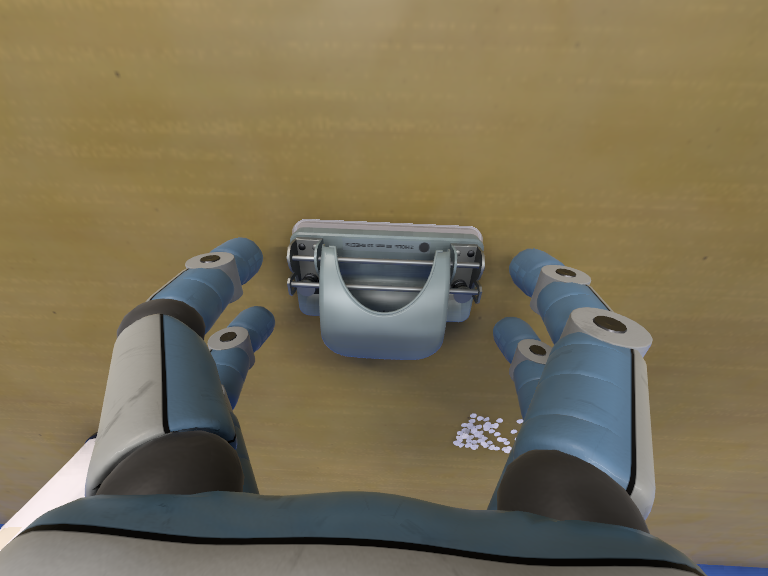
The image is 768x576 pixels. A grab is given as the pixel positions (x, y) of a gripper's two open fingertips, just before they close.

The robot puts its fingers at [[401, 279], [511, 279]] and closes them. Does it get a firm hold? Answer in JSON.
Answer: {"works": false, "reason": "finger_hits_object"}

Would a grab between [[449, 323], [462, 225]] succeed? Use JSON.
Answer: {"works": true}

